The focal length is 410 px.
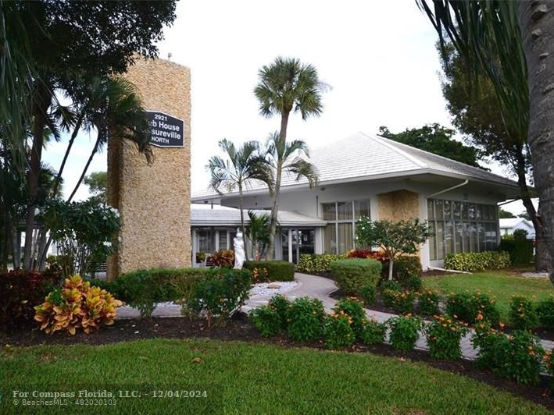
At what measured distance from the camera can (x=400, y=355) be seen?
5.29 m

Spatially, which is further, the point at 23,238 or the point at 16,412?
the point at 23,238

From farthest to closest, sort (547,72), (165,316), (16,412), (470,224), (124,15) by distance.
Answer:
1. (470,224)
2. (165,316)
3. (124,15)
4. (16,412)
5. (547,72)

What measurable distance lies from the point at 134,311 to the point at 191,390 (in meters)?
4.84

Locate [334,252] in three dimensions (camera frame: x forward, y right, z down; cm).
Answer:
(1897, 266, 210)

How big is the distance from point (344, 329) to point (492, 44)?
13.6 feet

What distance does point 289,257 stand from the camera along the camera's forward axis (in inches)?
751

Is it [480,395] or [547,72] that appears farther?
[480,395]

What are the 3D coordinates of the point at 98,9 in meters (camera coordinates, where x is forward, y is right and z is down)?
(5.19, -2.27, -2.51)

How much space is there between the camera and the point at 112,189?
1304 centimetres

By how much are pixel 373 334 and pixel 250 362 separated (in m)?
1.85

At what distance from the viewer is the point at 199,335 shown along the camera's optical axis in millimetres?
6238

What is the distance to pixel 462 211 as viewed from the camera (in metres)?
20.5

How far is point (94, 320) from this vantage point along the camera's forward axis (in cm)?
636

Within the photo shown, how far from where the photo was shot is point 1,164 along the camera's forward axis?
843 cm

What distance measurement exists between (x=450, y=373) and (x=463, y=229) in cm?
1757

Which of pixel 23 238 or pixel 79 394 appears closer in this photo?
pixel 79 394

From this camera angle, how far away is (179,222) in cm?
1360

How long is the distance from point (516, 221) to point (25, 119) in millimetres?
61785

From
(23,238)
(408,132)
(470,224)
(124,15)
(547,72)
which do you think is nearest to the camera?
(547,72)

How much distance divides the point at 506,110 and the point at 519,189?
64.9 ft

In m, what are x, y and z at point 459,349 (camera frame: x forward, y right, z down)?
(5.07, 2.29, 1.79)

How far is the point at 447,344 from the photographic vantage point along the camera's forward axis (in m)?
5.02
